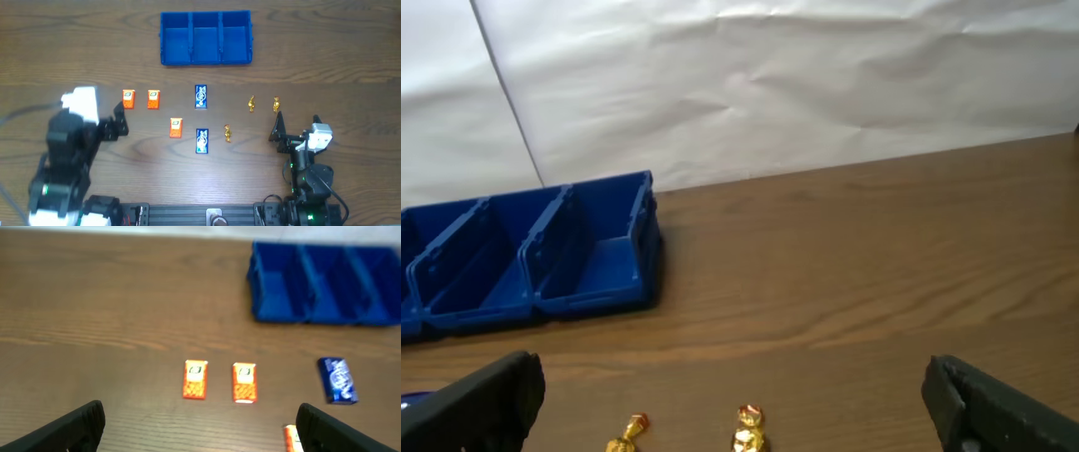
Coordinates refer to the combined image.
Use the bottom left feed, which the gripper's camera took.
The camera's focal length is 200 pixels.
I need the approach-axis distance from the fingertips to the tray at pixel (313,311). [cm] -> 29.7 centimetres
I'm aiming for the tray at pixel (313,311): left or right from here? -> right
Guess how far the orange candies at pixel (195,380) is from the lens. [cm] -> 33.8 centimetres
